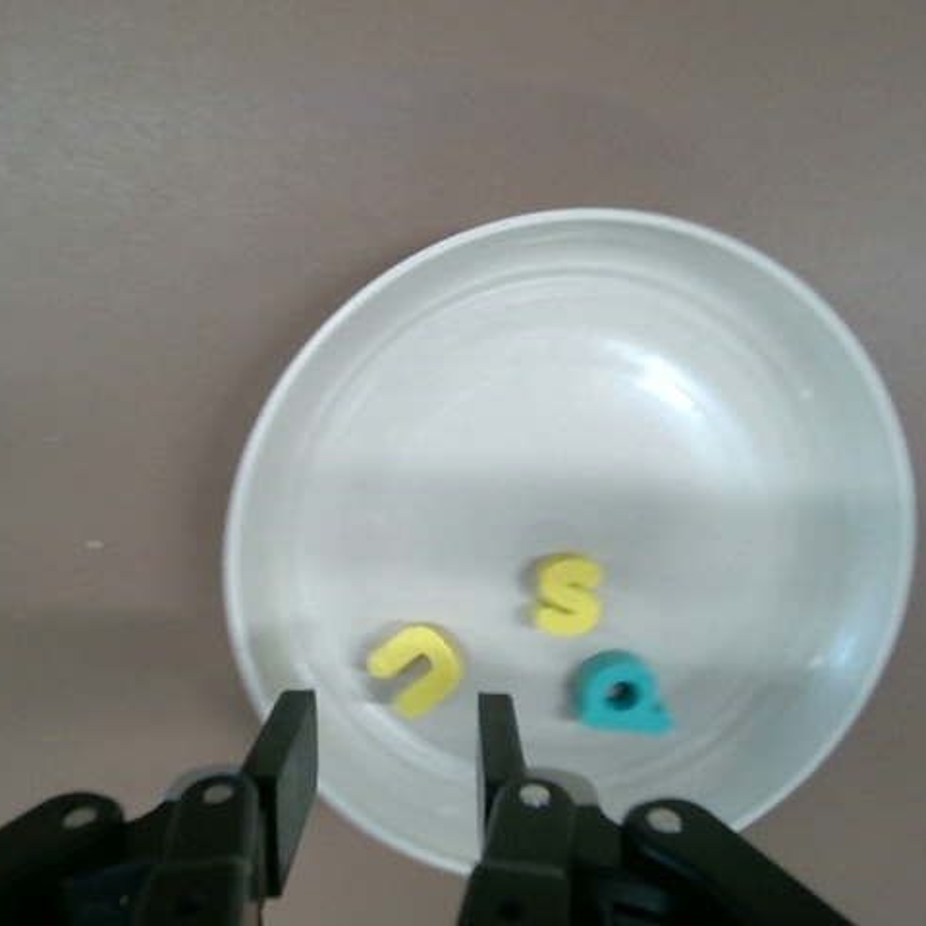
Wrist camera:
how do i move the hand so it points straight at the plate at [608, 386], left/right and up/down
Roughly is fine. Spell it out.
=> Right: six centimetres and up: eight centimetres
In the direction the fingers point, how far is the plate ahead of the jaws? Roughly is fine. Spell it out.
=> Seven centimetres
